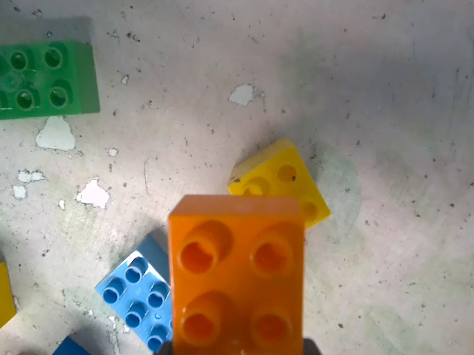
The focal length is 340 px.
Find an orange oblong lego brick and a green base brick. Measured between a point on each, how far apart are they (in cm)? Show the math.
Orange oblong lego brick: pixel (233, 237), depth ≈ 7.6 cm
Green base brick: pixel (22, 80), depth ≈ 16.0 cm
Offset across the image ≈ 11.1 cm
Depth offset = 16.0 - 7.6 = 8.4 cm
Straight-line distance = √(offset across the image² + depth offset²) = √(11.1² + 8.4²) = 13.9 cm
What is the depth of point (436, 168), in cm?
17.3
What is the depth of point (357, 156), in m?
0.174
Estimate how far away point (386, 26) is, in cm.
16.5
